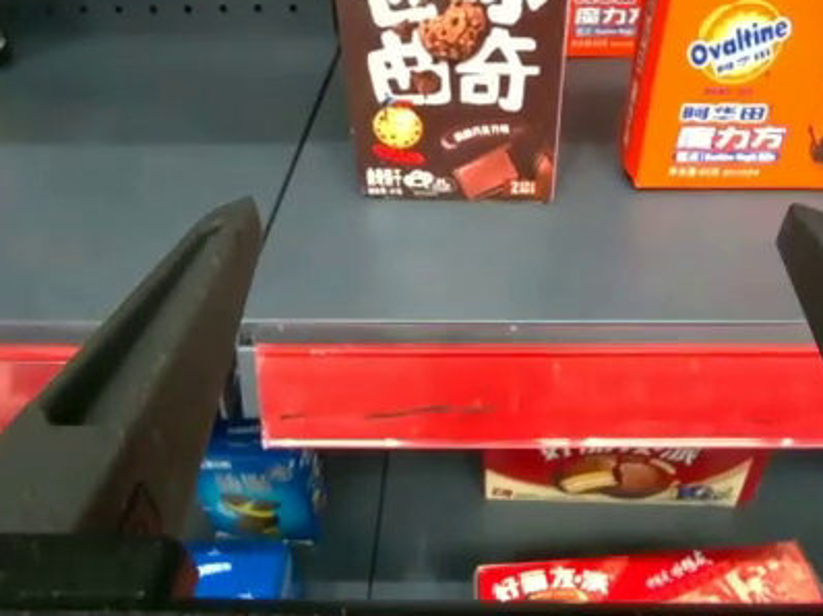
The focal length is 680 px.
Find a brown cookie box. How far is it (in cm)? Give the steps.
Position in the image: (447, 40)
Edge pixels: (340, 36), (563, 36)
Span in the image = 563 − 340 = 223 px
Actual span ≈ 8.6 cm
Depth = focal length × actual span ÷ span in the image = 680 × 8.6 ÷ 223 = 26.2 cm
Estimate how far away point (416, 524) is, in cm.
61.9
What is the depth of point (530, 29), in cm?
26.0
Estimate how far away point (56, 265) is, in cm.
28.0
